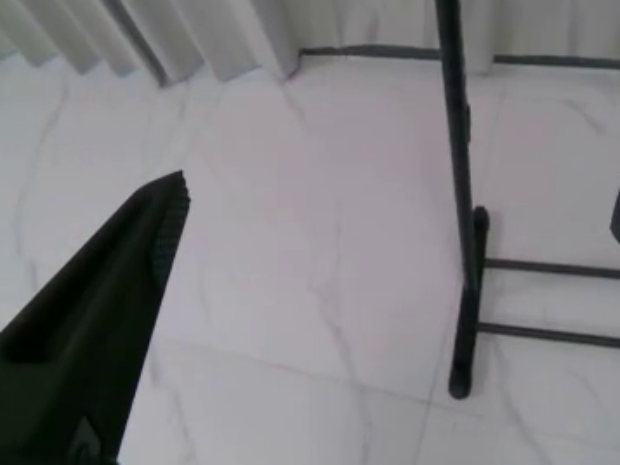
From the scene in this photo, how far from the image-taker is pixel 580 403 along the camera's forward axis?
0.954 meters

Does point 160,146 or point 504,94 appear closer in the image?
point 504,94

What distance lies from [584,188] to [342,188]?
0.547m

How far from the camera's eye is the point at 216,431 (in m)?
1.111

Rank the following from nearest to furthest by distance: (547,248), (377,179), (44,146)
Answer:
(547,248) < (377,179) < (44,146)

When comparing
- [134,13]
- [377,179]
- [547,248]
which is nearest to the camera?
[547,248]

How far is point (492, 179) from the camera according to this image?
1258 mm

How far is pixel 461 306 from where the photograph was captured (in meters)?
1.079

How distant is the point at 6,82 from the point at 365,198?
1.382m

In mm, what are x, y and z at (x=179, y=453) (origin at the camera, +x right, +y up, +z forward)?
(-242, -416, 1104)

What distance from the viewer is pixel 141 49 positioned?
164.3 cm

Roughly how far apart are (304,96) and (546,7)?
2.184 ft

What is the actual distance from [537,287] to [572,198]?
23.2cm

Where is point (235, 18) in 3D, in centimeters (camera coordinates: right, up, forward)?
(-20.0, 58.4, 152.4)

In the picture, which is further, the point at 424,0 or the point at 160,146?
the point at 160,146

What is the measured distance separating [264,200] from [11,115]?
98.9 centimetres

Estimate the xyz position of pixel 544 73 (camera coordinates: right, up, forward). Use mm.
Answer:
(605, 409, 1387)

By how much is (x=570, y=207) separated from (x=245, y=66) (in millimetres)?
996

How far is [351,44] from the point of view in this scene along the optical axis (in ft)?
5.183

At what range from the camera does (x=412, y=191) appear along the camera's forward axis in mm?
1298

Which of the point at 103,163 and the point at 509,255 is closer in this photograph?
the point at 509,255

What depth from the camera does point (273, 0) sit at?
148.3cm

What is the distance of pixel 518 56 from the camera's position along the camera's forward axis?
1.416 m
